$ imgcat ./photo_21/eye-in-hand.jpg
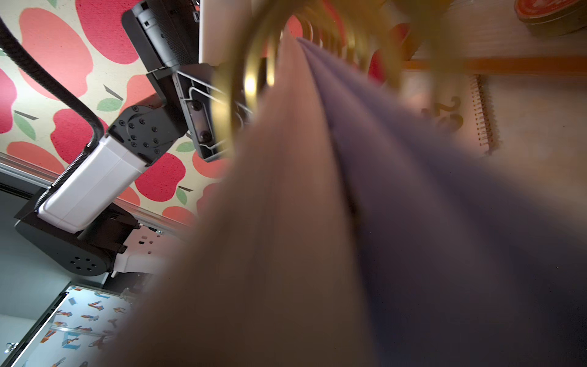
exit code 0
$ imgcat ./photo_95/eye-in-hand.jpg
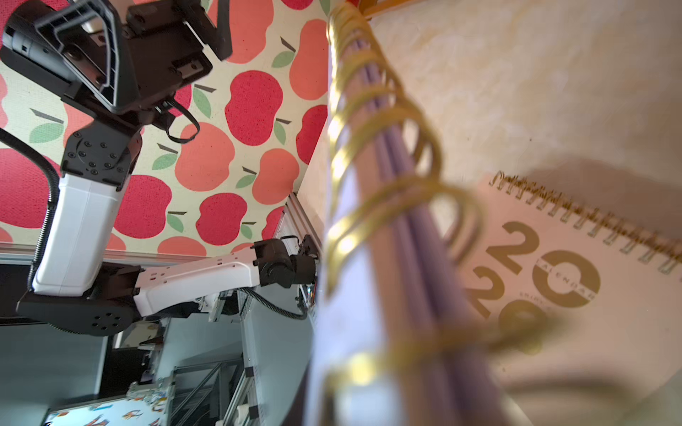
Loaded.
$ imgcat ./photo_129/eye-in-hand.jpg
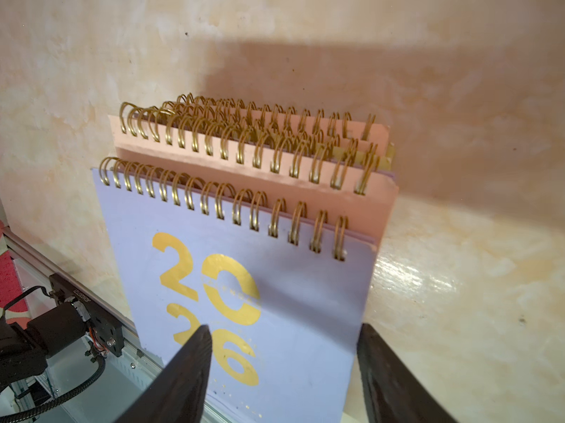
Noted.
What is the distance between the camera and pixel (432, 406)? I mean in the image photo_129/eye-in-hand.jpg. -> I'd estimate 6 cm.
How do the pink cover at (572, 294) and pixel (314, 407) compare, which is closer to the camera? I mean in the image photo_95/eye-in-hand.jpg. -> Pixel (314, 407) is in front.
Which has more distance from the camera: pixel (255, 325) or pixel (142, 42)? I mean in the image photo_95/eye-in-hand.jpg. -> It's pixel (255, 325).
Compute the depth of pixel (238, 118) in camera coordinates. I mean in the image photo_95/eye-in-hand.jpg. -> 64 cm from the camera.
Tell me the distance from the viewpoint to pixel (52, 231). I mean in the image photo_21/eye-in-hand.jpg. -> Close to 27 cm.
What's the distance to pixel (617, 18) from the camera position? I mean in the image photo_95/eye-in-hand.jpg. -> Somewhere near 22 cm.
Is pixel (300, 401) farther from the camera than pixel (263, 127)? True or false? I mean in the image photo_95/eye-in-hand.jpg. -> false
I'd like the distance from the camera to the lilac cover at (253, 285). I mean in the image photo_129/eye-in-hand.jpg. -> About 11 cm.
